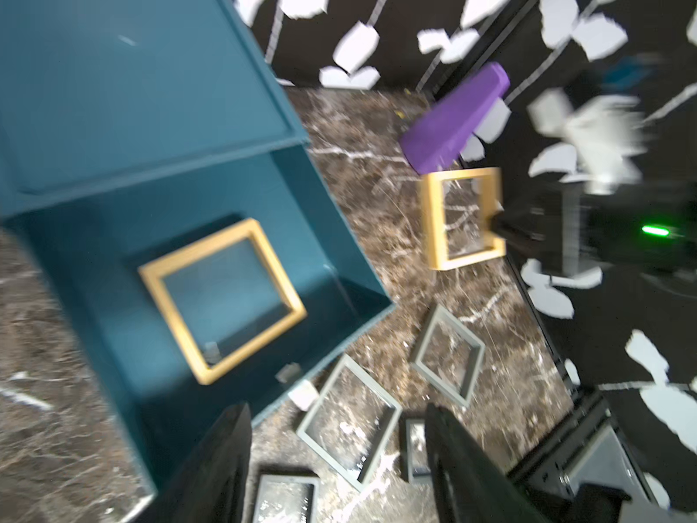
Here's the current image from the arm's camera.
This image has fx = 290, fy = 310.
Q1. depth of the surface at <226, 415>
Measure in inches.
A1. 3.0 inches

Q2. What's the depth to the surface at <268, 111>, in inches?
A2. 8.8 inches

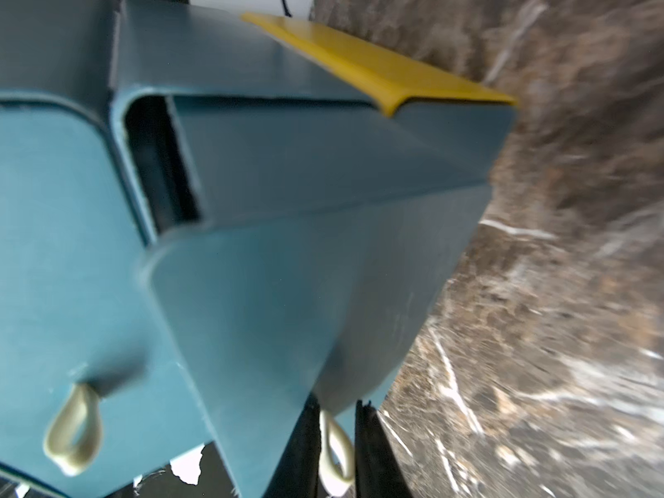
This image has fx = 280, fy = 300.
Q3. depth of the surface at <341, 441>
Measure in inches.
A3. 3.6 inches

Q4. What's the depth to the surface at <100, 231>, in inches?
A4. 2.7 inches

